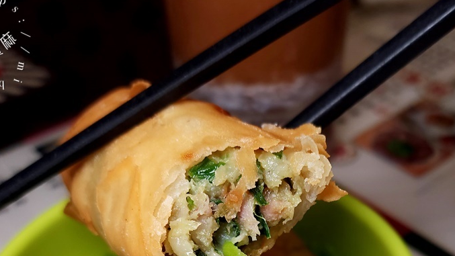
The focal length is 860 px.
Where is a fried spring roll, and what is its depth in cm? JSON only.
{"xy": [195, 191], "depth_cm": 17.9}
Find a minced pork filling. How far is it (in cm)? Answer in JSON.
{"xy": [232, 224], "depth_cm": 18.3}
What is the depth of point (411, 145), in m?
0.30
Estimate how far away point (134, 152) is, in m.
0.19
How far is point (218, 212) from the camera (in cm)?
17.9
